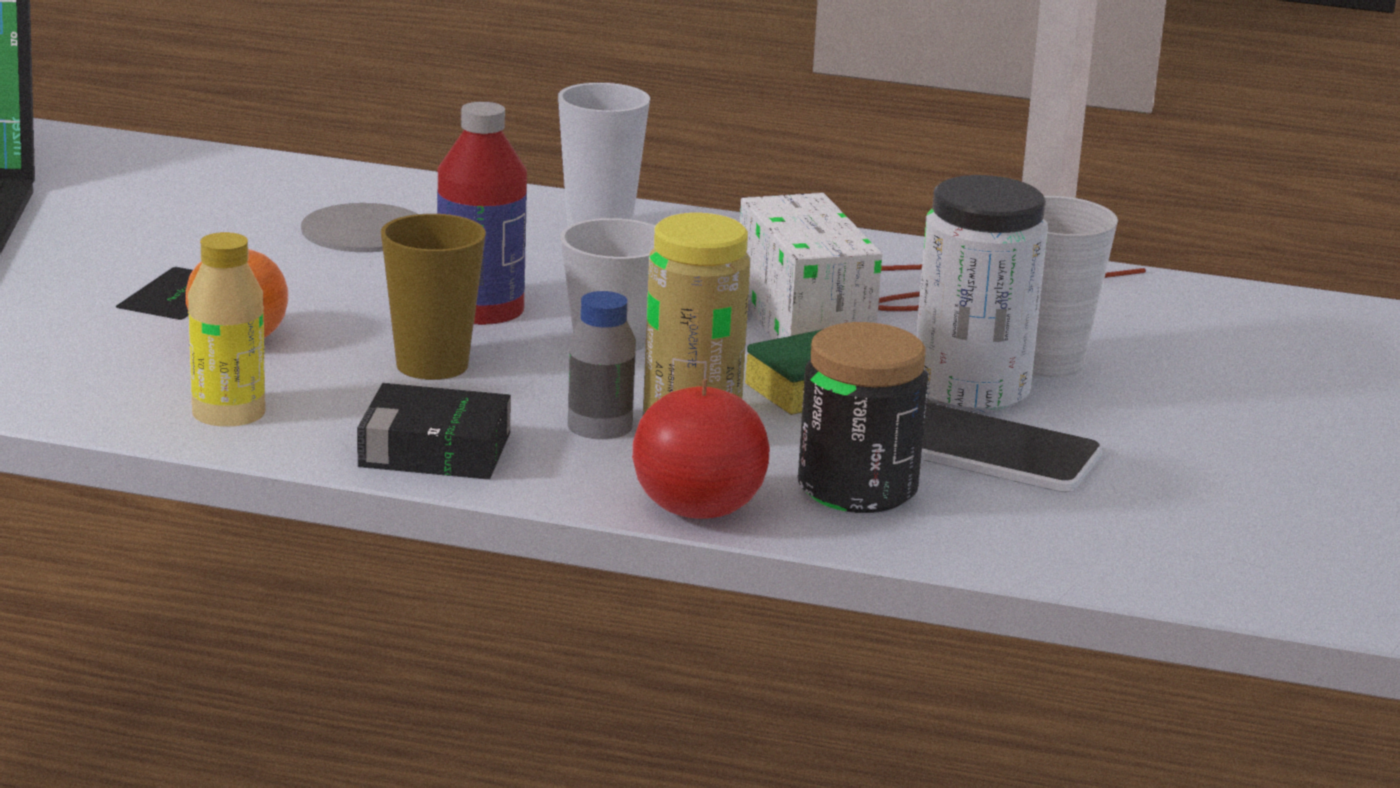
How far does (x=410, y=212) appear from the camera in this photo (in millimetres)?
2114

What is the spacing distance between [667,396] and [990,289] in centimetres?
25.8

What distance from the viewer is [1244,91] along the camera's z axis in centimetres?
454.2

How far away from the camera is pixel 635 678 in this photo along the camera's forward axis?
2.69m

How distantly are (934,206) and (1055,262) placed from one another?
4.04 inches

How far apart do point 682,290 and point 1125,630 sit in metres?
0.35

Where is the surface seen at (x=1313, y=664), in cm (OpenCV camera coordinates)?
(35.4, 15.6, 156.8)

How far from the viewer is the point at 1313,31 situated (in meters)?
4.89

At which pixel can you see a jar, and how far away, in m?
[696, 305], 1.715 m

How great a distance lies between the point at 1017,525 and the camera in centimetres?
168.0

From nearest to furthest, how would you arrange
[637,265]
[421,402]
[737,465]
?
[737,465], [421,402], [637,265]

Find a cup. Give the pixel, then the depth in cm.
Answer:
[432, 291], 180.3 cm

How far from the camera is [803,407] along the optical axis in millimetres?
1686

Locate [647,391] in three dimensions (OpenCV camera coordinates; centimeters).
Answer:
(-3.4, -0.2, 176.2)

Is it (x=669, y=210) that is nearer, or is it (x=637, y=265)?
(x=637, y=265)

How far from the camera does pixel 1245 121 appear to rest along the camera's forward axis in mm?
4396

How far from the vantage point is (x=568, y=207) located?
2.08 m

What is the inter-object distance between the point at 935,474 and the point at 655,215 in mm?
484

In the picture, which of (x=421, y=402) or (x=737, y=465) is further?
(x=421, y=402)
